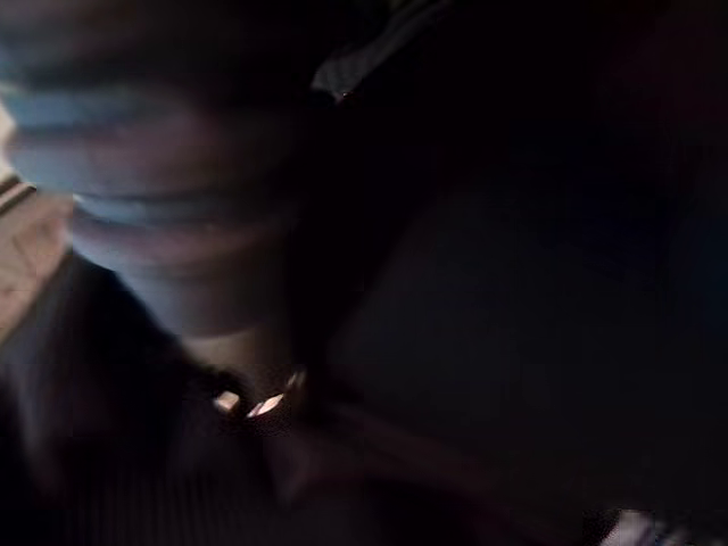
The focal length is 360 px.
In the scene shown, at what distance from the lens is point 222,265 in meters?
0.070

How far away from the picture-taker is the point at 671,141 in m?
0.060

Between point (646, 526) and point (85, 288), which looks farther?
point (646, 526)

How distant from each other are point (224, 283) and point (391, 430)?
0.157 feet

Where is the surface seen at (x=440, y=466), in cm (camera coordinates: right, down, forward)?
(2.5, 4.8, 9.6)

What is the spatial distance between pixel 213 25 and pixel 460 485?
114mm

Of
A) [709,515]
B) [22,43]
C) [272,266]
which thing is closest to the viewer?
[22,43]

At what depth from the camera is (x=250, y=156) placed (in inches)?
2.85

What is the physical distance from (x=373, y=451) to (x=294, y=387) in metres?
0.024

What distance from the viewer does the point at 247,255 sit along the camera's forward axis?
6.7 cm

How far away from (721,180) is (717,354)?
0.108 feet

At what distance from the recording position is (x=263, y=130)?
6.7 centimetres

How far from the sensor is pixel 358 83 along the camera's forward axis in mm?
96

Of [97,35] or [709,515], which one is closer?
[97,35]

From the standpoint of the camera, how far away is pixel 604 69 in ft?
0.212

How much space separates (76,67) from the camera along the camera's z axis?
48mm

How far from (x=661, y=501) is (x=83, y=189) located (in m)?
0.139

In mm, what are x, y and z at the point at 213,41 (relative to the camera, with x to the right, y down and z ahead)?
(-21, -39, 56)

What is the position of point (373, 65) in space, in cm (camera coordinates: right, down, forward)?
(0.7, -6.0, 9.5)

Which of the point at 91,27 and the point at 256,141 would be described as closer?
the point at 91,27

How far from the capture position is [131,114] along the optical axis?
61 mm

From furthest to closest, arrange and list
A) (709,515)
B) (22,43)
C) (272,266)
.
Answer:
(709,515), (272,266), (22,43)

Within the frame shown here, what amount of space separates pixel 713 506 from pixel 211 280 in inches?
4.83
